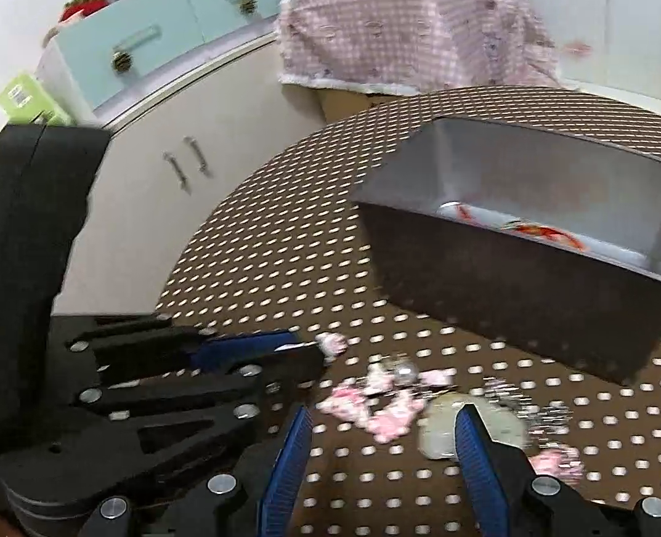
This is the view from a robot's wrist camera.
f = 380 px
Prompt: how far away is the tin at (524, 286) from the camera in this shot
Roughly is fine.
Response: The camera is 14 cm from the tin at (524, 286).

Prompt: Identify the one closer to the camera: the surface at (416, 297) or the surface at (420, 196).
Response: That's the surface at (416, 297).

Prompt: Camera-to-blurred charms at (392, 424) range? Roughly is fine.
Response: Estimated at 15 cm.

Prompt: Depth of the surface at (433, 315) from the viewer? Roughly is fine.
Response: Roughly 19 cm.

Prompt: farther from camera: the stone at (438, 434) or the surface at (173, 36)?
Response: The surface at (173, 36), by depth.

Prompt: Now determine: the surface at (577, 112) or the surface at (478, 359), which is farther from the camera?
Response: It would be the surface at (577, 112).

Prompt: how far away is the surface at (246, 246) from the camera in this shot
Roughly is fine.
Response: 29 cm or so.

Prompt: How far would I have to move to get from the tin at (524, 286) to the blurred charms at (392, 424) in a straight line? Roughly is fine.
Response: Approximately 8 cm.

